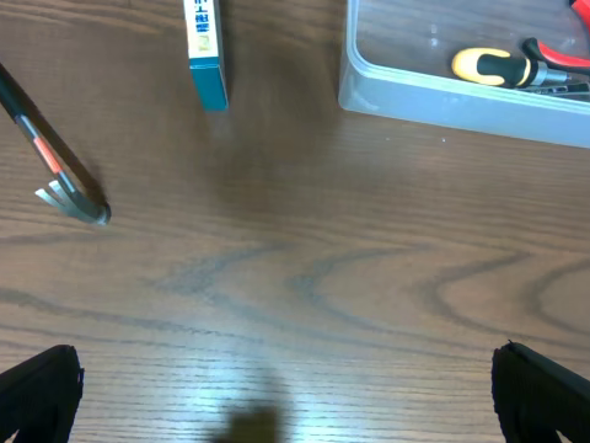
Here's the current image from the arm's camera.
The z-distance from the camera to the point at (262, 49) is 36.1 cm.
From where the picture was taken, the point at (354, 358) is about 33.9 cm away.
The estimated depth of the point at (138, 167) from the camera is 33.9 cm.
